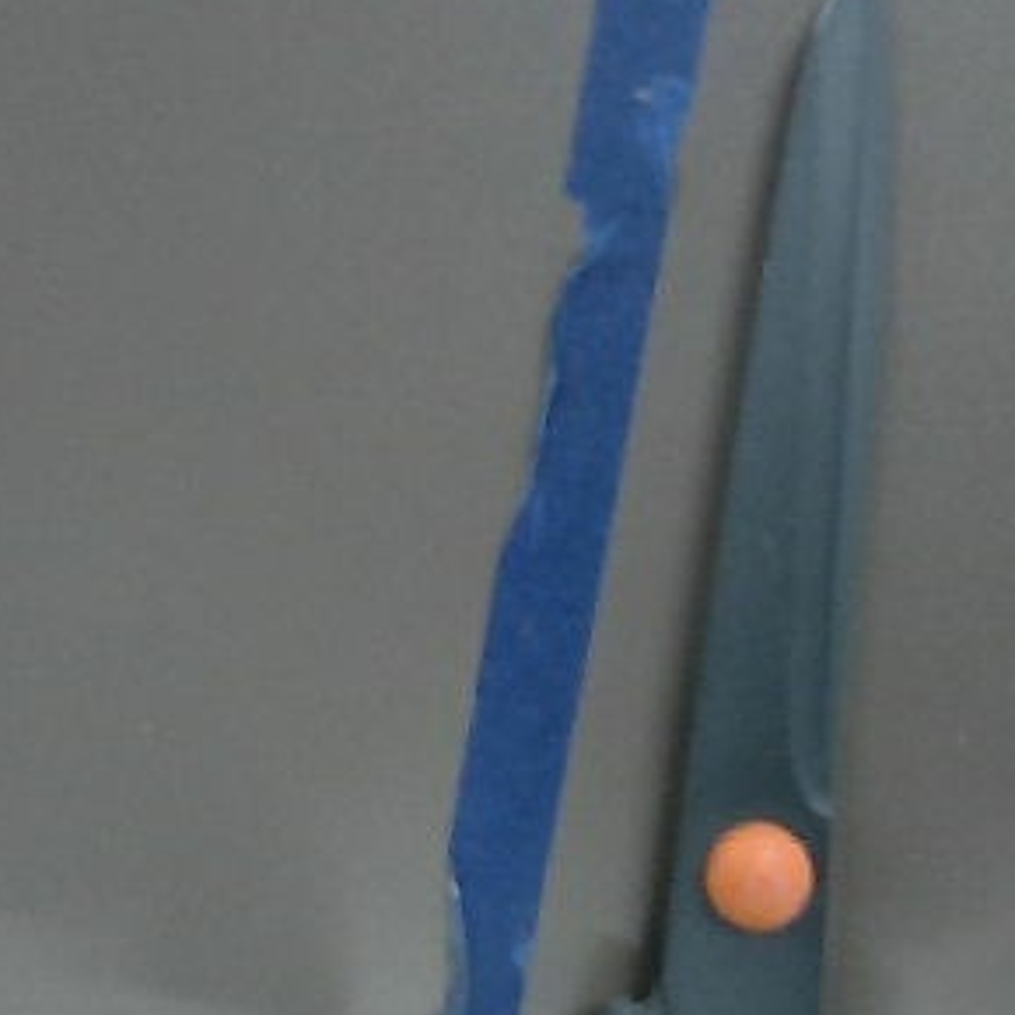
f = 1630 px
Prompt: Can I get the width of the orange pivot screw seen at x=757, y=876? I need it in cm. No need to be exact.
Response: 1

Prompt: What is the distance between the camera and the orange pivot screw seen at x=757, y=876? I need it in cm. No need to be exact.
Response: 15

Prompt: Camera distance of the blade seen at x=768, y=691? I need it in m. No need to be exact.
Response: 0.15

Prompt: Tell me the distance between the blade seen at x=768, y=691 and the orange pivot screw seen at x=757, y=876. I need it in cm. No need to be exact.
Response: 2

